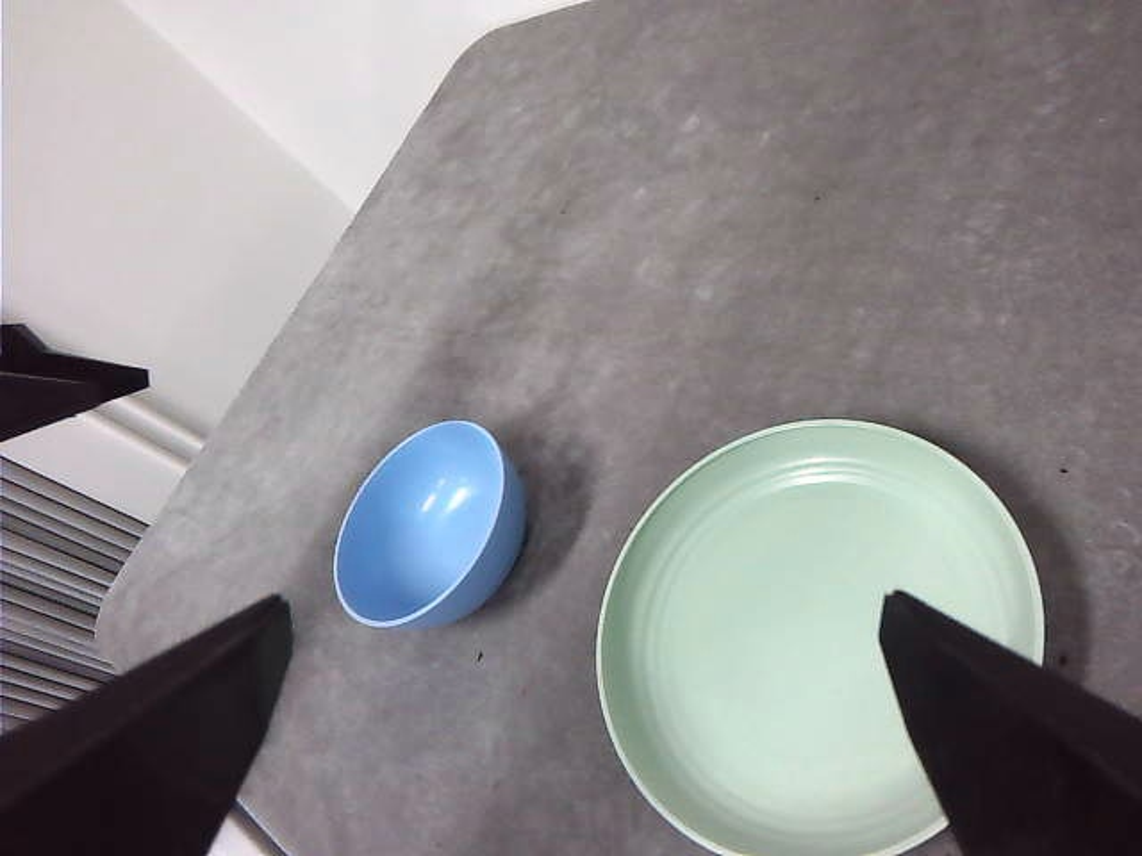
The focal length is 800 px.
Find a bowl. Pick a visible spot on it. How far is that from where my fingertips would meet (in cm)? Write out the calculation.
Where the fingertips would meet: at (591, 618), depth: about 12.3 cm
Bowl: at (430, 521), depth: about 54.0 cm
Forward = object depth - fingertip depth = 54.0 - 12.3 = 41.7 cm
Right of the fingertips: about -10.5 cm
Down from the fingertips: about 3.5 cm
Distance = sqrt(forward^2 + right^2 + down^2) = sqrt(41.7^2 + (-10.5)^2 + 3.5^2) = 43.1 cm
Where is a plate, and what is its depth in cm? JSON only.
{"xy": [821, 632], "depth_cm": 36.7}
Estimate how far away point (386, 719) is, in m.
0.494
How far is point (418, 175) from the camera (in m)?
0.857
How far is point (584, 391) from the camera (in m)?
0.545
